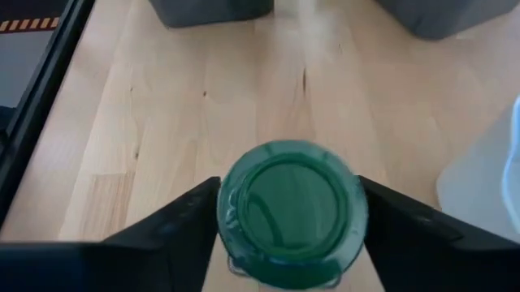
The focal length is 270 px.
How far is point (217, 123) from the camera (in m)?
0.22
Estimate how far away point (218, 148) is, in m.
0.21
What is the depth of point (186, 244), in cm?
6.6
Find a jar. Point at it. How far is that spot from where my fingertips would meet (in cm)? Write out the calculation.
Where the fingertips would meet: at (284, 191), depth ≈ 10.9 cm
Jar: at (293, 209), depth ≈ 7.3 cm
Ahead = object depth - fingertip depth = 7.3 - 10.9 = -3.6 cm
Right of the fingertips ≈ -0.1 cm
Down from the fingertips ≈ -0.1 cm
Straight-line distance = sqrt(ahead^2 + right^2 + down^2) = sqrt((-3.6)^2 + (-0.1)^2 + (-0.1)^2) = 3.6 cm
